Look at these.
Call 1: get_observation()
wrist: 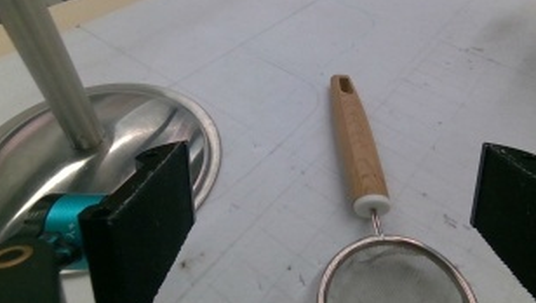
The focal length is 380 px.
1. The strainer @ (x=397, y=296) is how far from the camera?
18.0 centimeters.
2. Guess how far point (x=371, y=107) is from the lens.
27.6 centimeters.
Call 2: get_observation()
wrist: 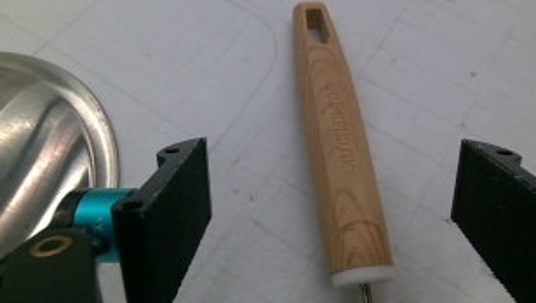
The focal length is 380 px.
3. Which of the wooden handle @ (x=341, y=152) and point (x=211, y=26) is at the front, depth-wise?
The wooden handle @ (x=341, y=152).
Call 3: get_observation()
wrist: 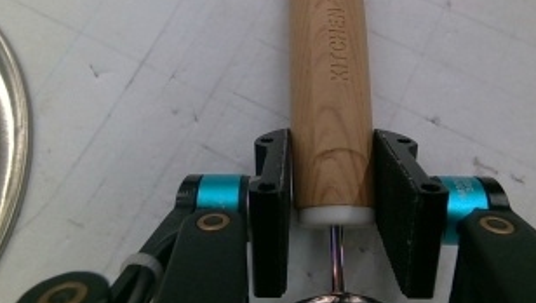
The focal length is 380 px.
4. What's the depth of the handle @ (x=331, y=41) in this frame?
9.1 centimeters.
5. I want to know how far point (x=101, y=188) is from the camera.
11.6 centimeters.
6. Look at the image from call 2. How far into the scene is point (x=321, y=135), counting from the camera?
13.5 centimeters.
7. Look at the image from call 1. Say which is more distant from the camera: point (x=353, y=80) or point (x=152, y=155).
Point (x=353, y=80).
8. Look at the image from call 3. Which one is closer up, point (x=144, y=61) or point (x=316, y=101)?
Point (x=316, y=101).
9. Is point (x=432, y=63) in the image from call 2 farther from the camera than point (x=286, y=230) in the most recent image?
Yes.
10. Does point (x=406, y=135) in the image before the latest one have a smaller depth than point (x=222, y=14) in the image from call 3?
No.
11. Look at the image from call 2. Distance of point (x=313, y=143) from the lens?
13.7 centimeters.
